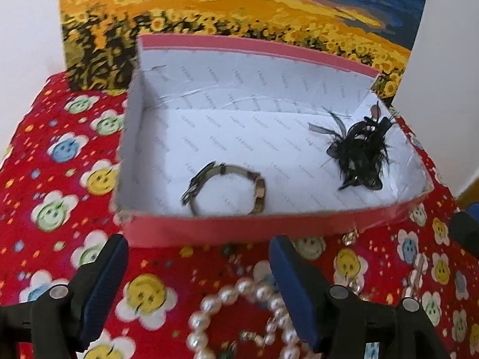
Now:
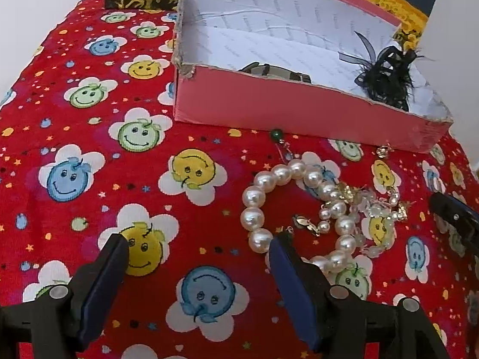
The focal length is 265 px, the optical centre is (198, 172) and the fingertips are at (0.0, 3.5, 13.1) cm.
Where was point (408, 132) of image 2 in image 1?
[379, 215]
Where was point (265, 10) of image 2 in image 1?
[227, 85]
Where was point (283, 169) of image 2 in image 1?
[229, 291]
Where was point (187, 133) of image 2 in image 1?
[141, 258]
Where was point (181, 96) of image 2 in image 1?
[129, 230]
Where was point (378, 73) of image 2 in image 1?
[349, 149]
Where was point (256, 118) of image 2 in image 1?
[204, 241]
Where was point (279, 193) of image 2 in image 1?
[226, 311]
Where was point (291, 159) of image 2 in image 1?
[241, 275]
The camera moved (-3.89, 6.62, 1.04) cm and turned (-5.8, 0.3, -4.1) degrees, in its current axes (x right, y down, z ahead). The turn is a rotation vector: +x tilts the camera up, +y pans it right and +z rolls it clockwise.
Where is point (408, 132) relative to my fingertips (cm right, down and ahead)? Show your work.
In image 1: (379, 215)
Lens distortion: too large to triangulate
Depth ~ 18.0 cm
Right of the camera ~ 18.9 cm
Down from the camera ~ -3.5 cm
Offset = (right, down, depth) - fingertips = (18.9, -3.5, 18.0) - (0.0, 3.5, 13.1) = (18.9, -7.0, 4.9) cm
Would the fingertips close on that exact spot? no
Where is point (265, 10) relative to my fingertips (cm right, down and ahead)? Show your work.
In image 1: (227, 85)
Lens distortion: too large to triangulate
Depth ~ 25.8 cm
Right of the camera ~ 7.8 cm
Down from the camera ~ -18.6 cm
Offset = (right, down, depth) - fingertips = (7.8, -18.6, 25.8) - (0.0, 3.5, 13.1) = (7.8, -22.1, 12.7) cm
Would the fingertips close on that exact spot? no
